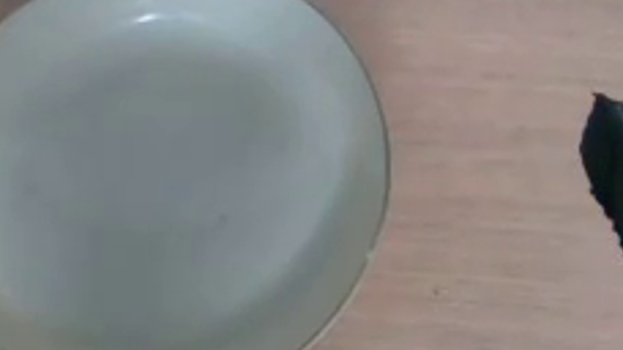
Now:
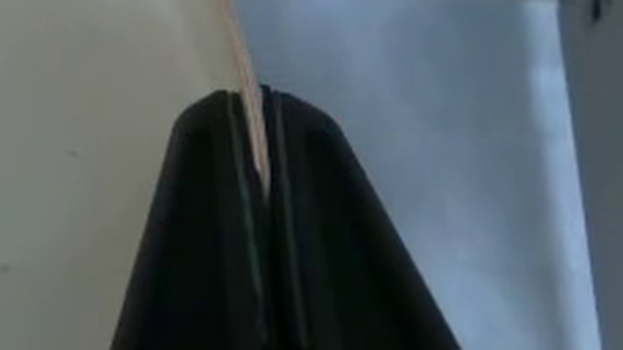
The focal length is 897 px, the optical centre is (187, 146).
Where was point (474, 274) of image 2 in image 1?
out of view
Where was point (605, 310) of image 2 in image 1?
out of view
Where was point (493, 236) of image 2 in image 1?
out of view
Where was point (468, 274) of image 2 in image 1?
out of view
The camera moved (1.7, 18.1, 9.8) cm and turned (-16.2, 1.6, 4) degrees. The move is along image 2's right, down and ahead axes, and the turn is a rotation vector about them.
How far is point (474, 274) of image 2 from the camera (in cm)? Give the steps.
Match in image 1: out of view, so can't triangulate
Estimated depth ≈ 86.5 cm
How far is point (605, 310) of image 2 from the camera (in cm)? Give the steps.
Match in image 1: out of view, so can't triangulate
Estimated depth ≈ 71.1 cm
